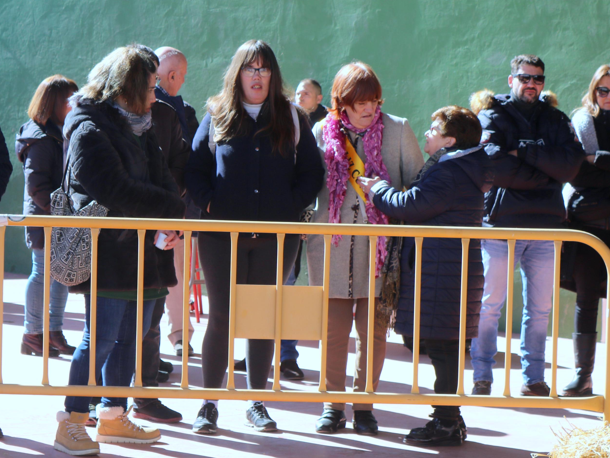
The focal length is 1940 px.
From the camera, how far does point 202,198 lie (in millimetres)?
10228

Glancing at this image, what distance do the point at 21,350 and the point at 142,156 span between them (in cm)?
467

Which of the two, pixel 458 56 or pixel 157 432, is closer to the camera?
pixel 157 432

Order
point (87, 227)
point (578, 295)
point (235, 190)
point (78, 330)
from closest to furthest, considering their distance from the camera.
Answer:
point (87, 227), point (235, 190), point (578, 295), point (78, 330)

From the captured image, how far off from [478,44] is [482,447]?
6869 millimetres

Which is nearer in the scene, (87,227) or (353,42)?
(87,227)

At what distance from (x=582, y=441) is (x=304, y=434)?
3148mm

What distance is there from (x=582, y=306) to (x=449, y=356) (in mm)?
2681

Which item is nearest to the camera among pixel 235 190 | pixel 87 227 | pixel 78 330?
pixel 87 227

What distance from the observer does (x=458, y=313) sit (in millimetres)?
9664

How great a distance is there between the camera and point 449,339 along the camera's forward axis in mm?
9663

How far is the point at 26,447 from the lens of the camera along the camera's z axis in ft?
30.9

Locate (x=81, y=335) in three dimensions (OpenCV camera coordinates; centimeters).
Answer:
(-174, 83, 1508)

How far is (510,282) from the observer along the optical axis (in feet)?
29.7

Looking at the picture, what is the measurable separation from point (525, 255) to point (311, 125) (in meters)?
1.90

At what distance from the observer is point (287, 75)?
17.7m

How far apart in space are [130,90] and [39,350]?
4.64 metres

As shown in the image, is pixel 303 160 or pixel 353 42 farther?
pixel 353 42

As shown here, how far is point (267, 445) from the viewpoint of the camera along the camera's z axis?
9746 millimetres

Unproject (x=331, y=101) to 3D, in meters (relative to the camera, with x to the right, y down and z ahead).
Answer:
(0.18, -0.88, 13.40)

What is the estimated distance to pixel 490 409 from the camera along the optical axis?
37.6 ft

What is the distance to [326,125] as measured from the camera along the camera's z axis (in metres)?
10.6

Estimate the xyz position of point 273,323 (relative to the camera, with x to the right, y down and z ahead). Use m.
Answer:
(-0.14, 0.42, 8.64)
